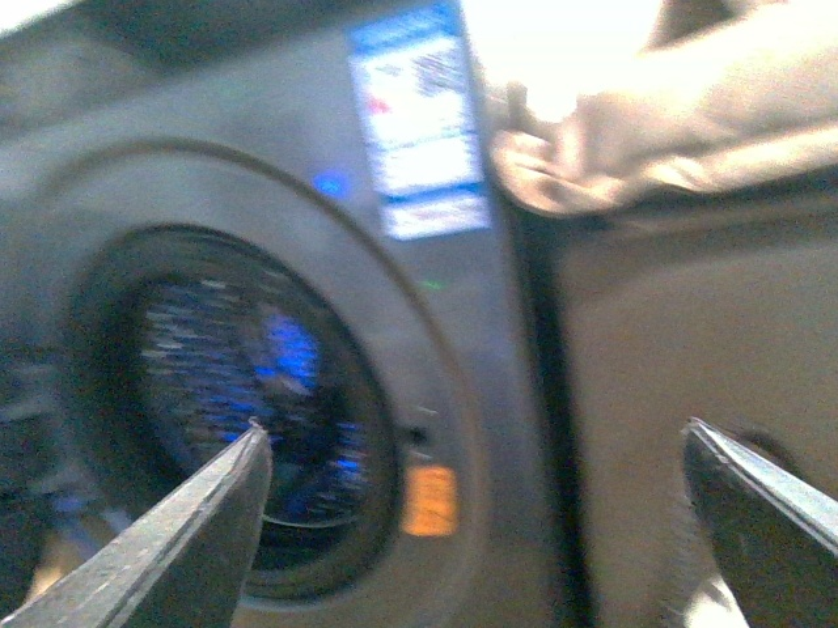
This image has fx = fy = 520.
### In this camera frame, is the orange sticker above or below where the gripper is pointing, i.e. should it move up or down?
down

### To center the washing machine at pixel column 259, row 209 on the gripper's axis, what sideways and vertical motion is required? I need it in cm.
left 12.4 centimetres; down 4.9 centimetres

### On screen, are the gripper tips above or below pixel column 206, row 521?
above

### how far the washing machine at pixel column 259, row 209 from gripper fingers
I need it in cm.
31.8 centimetres

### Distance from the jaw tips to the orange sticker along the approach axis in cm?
20.8 centimetres

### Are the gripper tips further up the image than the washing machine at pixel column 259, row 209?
no

